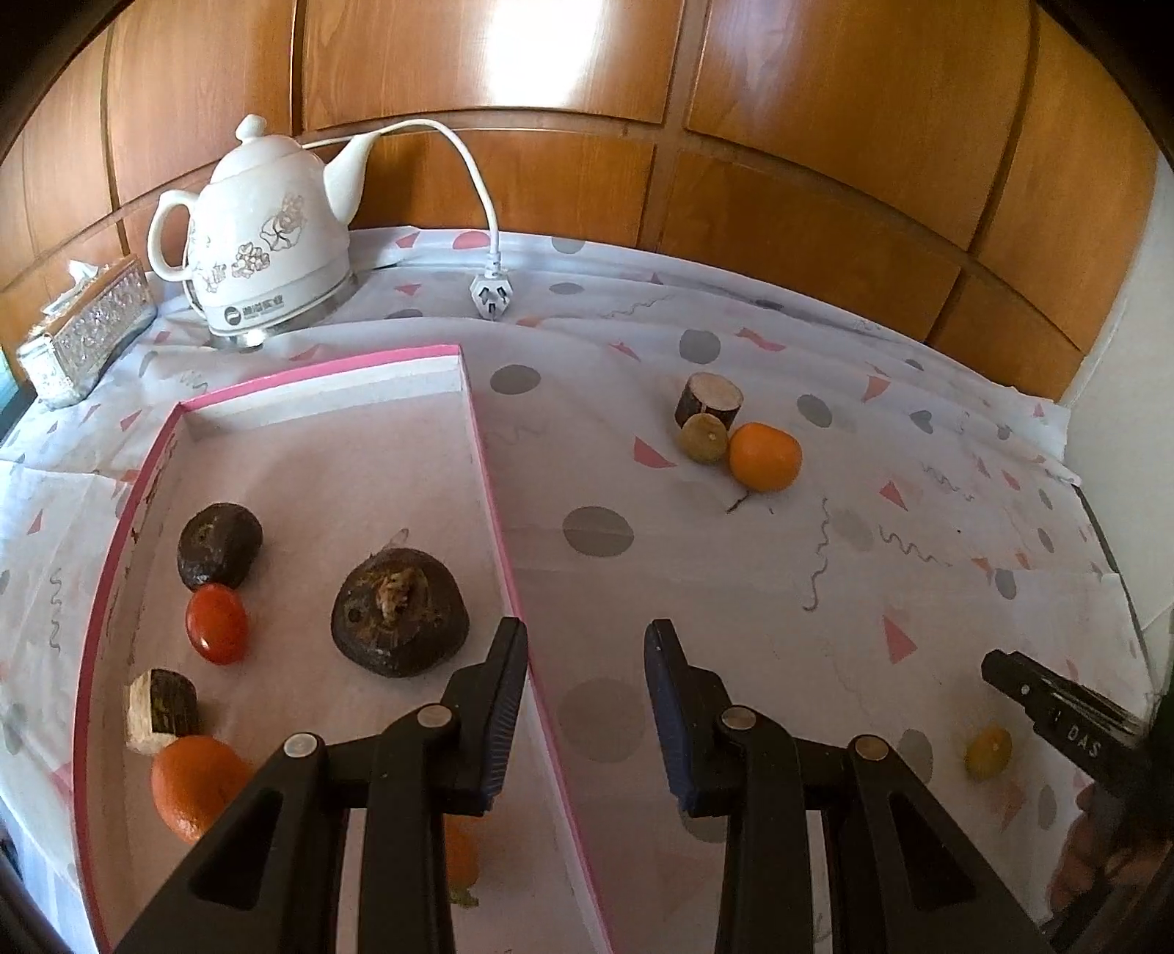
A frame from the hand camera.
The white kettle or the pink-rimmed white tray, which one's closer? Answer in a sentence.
The pink-rimmed white tray is closer.
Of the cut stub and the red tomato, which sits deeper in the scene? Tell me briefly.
The cut stub.
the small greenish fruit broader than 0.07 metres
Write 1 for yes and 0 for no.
0
